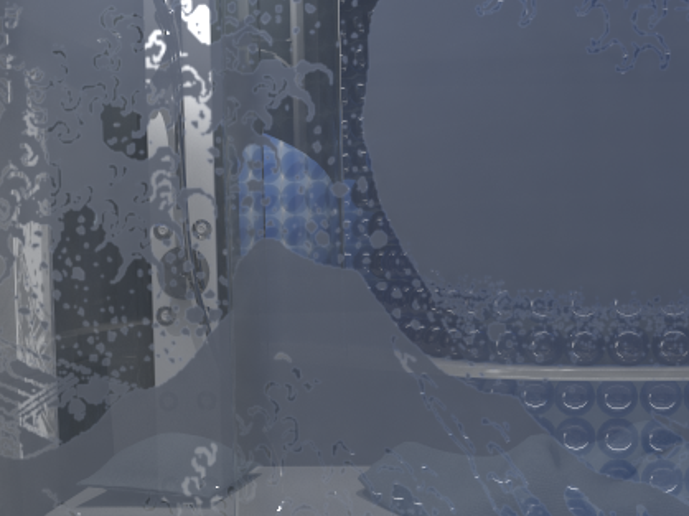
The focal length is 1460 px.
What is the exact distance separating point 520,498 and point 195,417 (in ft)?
2.30

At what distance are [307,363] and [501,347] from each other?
0.40 metres

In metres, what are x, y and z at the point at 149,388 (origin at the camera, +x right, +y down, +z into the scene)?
(-0.42, 0.28, 3.11)

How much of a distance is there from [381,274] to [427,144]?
283 mm

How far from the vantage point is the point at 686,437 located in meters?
2.99

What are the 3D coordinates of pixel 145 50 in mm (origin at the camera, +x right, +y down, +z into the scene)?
(-423, -441, 3102)

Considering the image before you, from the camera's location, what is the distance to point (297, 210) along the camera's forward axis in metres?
3.05

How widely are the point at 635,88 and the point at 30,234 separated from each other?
130cm

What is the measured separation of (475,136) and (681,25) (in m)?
0.46

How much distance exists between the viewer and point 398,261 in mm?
3035

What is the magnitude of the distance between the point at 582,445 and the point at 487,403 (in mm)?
210

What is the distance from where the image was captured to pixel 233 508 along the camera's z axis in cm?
310

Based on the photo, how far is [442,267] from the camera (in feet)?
9.94

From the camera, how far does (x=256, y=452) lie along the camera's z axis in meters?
3.07

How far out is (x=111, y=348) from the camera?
3.12 meters

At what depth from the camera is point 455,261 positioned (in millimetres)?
3025

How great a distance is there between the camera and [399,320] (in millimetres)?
3036

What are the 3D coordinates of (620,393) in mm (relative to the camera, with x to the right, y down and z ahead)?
(557, 275, 2998)
